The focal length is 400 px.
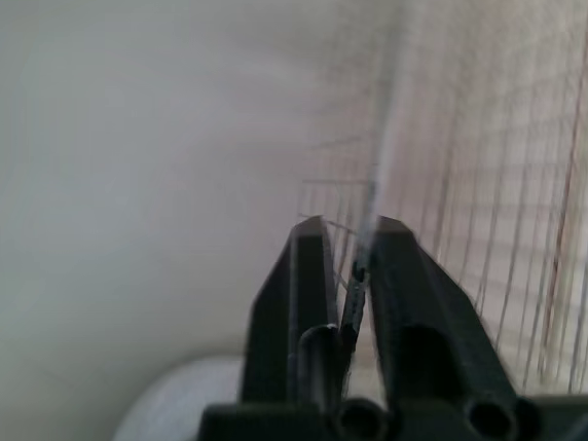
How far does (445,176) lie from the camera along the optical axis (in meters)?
0.20

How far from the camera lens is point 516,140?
0.699ft

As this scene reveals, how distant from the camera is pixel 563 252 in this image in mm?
229

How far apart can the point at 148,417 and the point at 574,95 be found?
28.0cm

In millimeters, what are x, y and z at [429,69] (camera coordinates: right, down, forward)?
(69, -77, 199)

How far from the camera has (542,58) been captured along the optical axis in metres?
0.21

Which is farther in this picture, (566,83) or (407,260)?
(566,83)

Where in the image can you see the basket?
[370, 173]

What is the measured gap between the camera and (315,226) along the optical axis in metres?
0.09

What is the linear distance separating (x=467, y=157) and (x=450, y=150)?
0.01 metres

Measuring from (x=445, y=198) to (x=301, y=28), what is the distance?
111 mm

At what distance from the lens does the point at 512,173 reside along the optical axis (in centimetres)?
21.4

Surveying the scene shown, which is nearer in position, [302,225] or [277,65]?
[302,225]

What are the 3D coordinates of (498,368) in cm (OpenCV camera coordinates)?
(3.2, 2.3, 6.1)

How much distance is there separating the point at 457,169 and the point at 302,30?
0.346 ft

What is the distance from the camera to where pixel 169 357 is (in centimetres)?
17.7

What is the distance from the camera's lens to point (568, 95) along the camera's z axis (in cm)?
22.0
